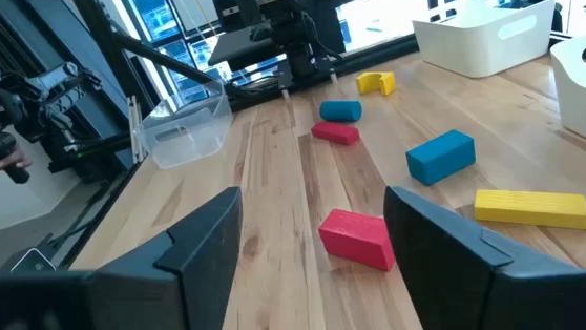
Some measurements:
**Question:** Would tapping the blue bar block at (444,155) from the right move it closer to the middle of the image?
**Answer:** yes

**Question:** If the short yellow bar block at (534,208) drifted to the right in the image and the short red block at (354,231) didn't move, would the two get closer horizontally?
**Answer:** no

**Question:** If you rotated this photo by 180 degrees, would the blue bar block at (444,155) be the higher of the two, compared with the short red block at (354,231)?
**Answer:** no

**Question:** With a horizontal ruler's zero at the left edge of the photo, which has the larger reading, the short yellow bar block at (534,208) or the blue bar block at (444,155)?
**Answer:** the short yellow bar block

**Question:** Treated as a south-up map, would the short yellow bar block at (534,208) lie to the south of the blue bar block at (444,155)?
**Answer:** no

